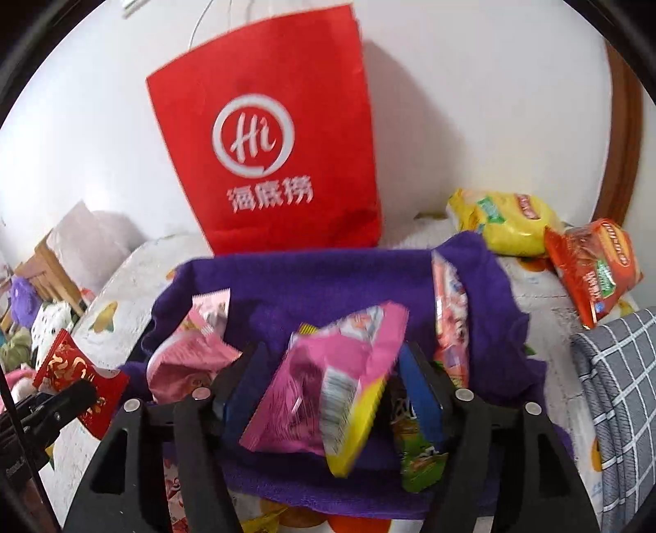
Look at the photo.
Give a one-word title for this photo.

Snacks

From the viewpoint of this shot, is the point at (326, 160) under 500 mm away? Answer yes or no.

Yes.

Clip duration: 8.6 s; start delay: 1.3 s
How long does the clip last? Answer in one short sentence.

The clip lasts 8.6 s.

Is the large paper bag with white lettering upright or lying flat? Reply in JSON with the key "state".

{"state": "upright"}

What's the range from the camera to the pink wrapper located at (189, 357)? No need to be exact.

Approximately 144 mm.

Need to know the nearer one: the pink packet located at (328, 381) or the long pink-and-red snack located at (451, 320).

The pink packet.

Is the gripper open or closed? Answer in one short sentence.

The gripper is open.

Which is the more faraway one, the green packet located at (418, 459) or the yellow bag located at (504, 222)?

The yellow bag.

